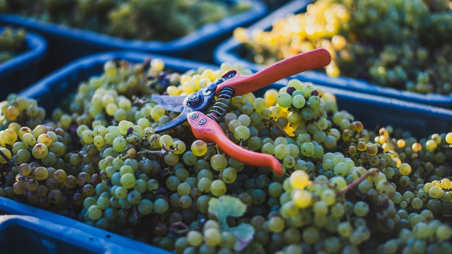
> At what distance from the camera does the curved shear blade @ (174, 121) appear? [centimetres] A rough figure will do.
64 cm
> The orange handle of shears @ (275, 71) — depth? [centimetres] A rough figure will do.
66 cm
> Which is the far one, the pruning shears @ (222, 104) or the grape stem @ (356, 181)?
the pruning shears
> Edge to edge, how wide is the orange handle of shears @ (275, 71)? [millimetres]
18 mm
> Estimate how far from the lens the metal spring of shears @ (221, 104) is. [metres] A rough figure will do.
0.64 m
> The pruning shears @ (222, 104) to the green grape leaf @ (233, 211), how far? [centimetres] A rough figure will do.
12 cm
